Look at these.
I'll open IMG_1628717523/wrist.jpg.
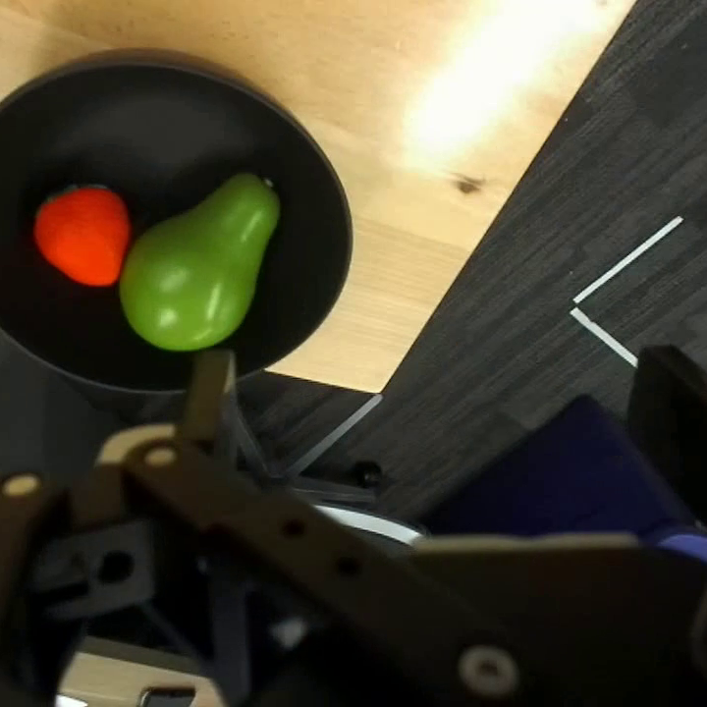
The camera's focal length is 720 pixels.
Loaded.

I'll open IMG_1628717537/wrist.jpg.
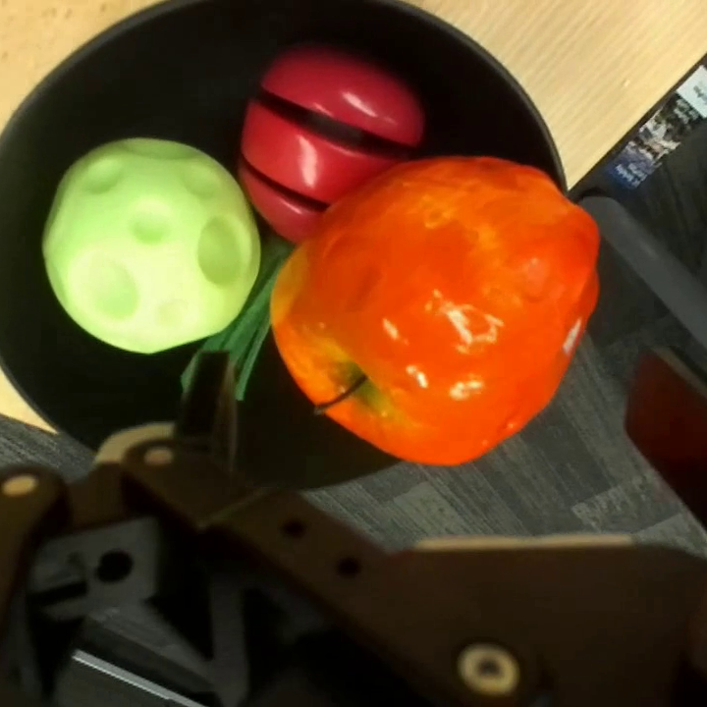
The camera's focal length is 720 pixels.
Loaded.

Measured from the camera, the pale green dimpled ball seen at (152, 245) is 23 cm away.
